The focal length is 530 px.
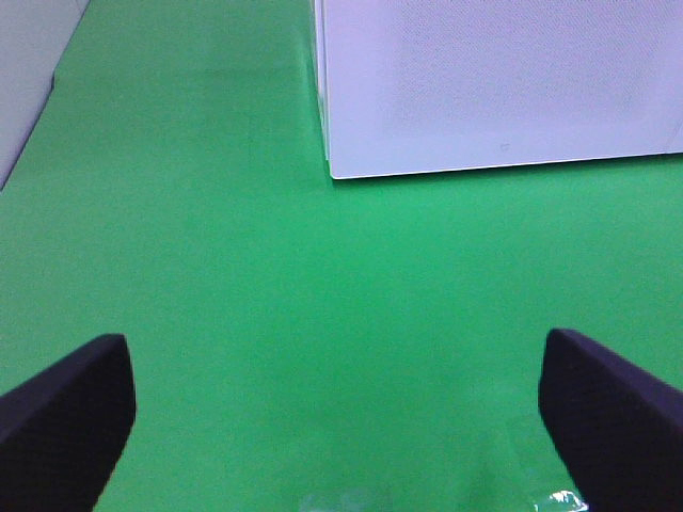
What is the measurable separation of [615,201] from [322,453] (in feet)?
1.251

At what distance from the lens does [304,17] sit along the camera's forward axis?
815 millimetres

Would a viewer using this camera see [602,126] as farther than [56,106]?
No

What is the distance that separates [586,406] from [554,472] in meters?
0.298

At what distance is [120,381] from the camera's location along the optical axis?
113 millimetres

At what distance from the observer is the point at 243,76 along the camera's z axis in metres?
0.706

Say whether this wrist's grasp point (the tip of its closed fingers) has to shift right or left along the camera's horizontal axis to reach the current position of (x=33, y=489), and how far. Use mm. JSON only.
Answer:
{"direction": "left", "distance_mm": 48}

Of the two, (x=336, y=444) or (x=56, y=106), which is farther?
(x=56, y=106)

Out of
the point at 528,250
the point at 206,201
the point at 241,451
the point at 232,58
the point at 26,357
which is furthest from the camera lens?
the point at 232,58

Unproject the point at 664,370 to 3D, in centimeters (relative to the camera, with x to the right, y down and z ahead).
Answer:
(24.7, 10.5, 40.5)

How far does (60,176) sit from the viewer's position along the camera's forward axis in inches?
22.62

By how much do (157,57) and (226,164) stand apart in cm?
26.8

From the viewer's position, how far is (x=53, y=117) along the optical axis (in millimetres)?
648

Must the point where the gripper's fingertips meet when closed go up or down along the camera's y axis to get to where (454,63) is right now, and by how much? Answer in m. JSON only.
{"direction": "up", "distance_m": 0.181}

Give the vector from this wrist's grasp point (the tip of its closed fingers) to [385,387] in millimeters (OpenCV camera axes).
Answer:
(35, 86, 281)

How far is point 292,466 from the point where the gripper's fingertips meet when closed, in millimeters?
276

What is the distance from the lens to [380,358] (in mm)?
419

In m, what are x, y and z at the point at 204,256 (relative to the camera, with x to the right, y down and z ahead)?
(-0.127, 0.022, 0.494)

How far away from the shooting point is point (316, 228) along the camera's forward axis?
1.694ft

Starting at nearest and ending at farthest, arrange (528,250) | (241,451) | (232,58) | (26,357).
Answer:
(241,451) < (26,357) < (528,250) < (232,58)

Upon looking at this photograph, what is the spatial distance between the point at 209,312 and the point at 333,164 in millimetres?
189

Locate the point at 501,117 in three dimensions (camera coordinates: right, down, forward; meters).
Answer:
(0.157, -0.112, 0.513)

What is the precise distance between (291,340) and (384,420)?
9.9 cm

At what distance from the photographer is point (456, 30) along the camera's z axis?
1.455 ft

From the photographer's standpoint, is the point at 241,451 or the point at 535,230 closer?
the point at 241,451

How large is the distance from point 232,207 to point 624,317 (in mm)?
372

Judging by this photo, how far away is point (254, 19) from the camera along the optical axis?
0.814m
